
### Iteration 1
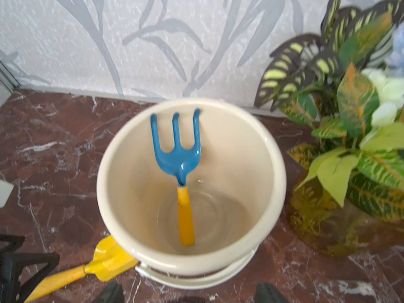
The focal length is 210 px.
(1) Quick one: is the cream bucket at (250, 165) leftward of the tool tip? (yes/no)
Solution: no

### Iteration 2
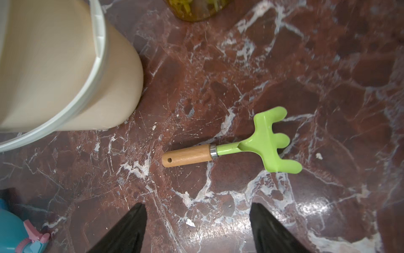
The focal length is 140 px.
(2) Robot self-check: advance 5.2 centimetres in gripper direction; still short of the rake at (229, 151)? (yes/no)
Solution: yes
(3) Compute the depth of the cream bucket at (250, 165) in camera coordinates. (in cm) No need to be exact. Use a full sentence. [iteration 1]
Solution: The cream bucket at (250, 165) has a depth from the camera of 29 centimetres.
